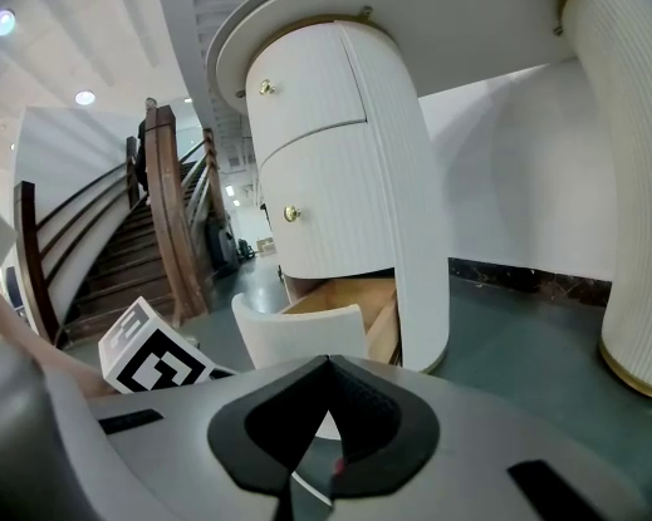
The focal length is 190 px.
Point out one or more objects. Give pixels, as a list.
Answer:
- open drawer (302, 329)

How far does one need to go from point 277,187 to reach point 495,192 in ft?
2.471

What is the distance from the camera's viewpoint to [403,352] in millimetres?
319

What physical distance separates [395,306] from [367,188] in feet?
0.661

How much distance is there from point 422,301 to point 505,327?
1.102 ft

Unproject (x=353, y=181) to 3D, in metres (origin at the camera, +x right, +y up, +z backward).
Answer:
(0.039, 0.114, -0.259)

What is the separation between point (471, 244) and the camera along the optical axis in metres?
0.682

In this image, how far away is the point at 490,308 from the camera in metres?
0.477

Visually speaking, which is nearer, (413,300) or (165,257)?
(413,300)

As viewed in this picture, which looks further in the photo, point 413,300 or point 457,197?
point 457,197

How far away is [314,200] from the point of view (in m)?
0.279

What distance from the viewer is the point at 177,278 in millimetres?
1020

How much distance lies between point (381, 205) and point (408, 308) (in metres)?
0.179

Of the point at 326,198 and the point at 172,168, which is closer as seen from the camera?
the point at 326,198

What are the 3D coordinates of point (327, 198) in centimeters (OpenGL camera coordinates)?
(0.1, 9.1, -27.3)

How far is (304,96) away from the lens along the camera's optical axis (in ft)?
0.775

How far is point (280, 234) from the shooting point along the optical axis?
345 millimetres

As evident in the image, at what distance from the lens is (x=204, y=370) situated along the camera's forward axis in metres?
0.122
